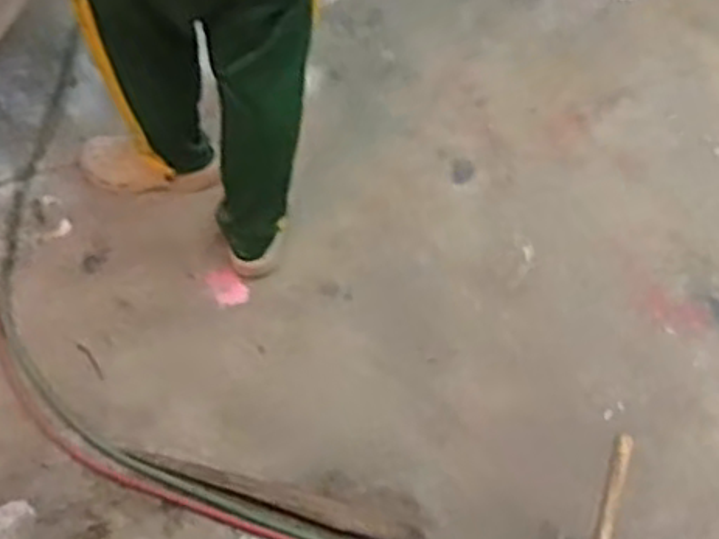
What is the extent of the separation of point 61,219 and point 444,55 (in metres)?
0.85

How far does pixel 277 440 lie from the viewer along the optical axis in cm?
153.4

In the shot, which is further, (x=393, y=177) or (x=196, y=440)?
(x=393, y=177)

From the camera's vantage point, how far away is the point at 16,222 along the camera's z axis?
173.8 cm

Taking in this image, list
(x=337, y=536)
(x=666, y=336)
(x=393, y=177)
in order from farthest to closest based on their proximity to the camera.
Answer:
(x=393, y=177)
(x=666, y=336)
(x=337, y=536)

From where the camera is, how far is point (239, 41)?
1365 millimetres

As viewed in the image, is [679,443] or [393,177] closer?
[679,443]

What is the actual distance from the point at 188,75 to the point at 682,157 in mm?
964

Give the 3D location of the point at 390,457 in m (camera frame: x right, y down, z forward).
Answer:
(0.052, 0.312, 1.530)

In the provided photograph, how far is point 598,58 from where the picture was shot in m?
1.93

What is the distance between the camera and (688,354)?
5.246ft

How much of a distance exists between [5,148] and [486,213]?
950 millimetres

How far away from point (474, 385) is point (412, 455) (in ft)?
0.54

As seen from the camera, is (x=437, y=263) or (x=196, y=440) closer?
(x=196, y=440)

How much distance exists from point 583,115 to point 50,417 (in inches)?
45.66

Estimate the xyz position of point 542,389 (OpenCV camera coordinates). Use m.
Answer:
(0.316, 0.206, 1.577)

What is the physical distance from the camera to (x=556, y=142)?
183.7 cm

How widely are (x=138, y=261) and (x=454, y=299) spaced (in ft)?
1.89

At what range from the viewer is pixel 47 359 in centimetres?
160.0

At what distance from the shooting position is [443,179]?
1.80 m

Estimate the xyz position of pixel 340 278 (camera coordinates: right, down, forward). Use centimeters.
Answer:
(-3.3, 1.7, 168.1)

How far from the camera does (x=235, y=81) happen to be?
140.8 cm

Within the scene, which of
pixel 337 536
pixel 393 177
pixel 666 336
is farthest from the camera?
pixel 393 177
